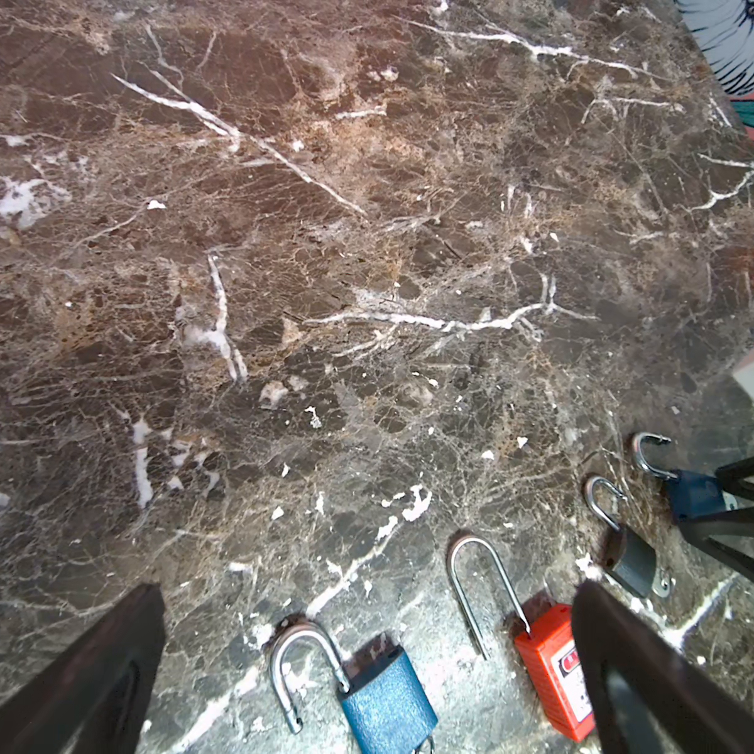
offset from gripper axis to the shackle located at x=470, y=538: Right by 2.5 inches, down by 4.2 inches
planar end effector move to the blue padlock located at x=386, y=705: Right by 0.5 inches, down by 5.3 inches
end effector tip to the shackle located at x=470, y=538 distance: 6.6 inches
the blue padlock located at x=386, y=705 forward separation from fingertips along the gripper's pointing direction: 1.9 inches
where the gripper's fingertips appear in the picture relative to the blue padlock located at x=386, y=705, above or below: Above
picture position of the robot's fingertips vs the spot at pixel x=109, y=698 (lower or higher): Higher
